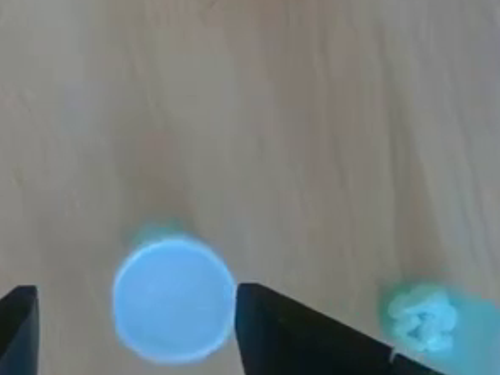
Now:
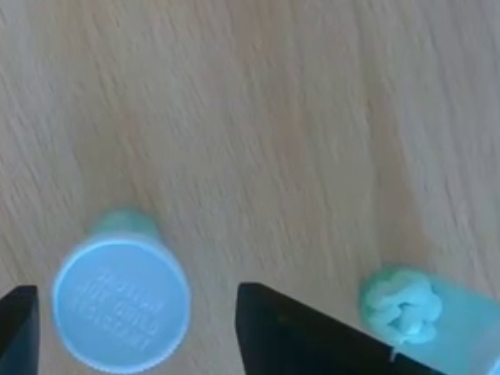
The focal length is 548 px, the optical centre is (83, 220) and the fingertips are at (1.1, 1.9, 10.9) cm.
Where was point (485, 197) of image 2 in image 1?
[499, 216]
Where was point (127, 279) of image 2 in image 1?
[179, 274]
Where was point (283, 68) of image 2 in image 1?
[313, 94]
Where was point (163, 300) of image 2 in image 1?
[209, 295]
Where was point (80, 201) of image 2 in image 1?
[122, 206]
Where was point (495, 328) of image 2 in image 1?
out of view
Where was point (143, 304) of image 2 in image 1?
[191, 298]
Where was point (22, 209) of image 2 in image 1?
[68, 214]
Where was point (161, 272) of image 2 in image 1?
[213, 274]
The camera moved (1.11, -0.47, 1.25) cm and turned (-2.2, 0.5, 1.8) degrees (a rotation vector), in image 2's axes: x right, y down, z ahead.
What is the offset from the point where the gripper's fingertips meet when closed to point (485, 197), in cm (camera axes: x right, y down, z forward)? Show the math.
Match in image 1: (499, 216)
Lens distortion: small
Corrected for the turn = (499, 216) rotated by (2.2, -0.5, -1.8) degrees = (491, 182)
Shift in y = 182 - 197 = -15 px
Pixels from centre = 182 - 220 = -38 px
Depth = (focal length × move down - pixels from centre × move ahead) / shift = (548 × (-0.47) - (-38) × 1.25) / (-15) = (-257.56 - (-47.5)) / (-15) = -210.06 / (-15) = 14.0 cm
Right of the camera = (x - centre x) × depth / focal length = (485 - 83) × 14.0 / 548 = 10.3 cm
Down from the camera = (y - centre y) × depth / focal length = (197 - 220) × 14.0 / 548 = -0.6 cm
From the fingertips = (right, down, depth) - fingertips = (10.3, -0.6, 14.0) - (1.1, 1.9, 10.9) = (9.2, -2.5, 3.1) cm
If I closed now, would that point be between the fingertips? no
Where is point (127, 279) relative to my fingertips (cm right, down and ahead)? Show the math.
Match in image 1: (179, 274)
Lens distortion: small
Corrected for the turn = (179, 274) rotated by (2.2, -0.5, -1.8) degrees = (175, 250)
Shift in x = 175 - 127 = 48 px
Pixels from centre = 175 - 83 = 92 px
Depth = (focal length × move right - pixels from centre × move ahead) / shift = (548 × 1.11 - 92 × 1.25) / 48 = (608.28 - 115) / 48 = 493.28 / 48 = 10.3 cm
Right of the camera = (x - centre x) × depth / focal length = (127 - 83) × 10.3 / 548 = 0.8 cm
Down from the camera = (y - centre y) × depth / focal length = (279 - 220) × 10.3 / 548 = 1.1 cm
From the fingertips = (right, down, depth) - fingertips = (0.8, 1.1, 10.3) - (1.1, 1.9, 10.9) = (-0.3, -0.8, -0.6) cm
If I closed now, would that point be between the fingertips? yes
